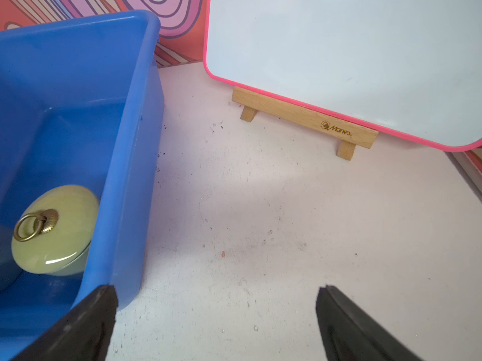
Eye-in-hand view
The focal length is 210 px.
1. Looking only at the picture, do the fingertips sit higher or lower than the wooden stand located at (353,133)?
In the picture, the fingertips appear lower than the wooden stand located at (353,133).
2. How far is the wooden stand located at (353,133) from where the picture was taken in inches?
Close to 10.1 inches.
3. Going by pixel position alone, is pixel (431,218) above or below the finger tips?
Pixel (431,218) appears above the finger tips in the image.
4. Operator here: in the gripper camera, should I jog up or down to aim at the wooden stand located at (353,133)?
Up, in the image.
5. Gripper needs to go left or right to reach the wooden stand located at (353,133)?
Should be right.
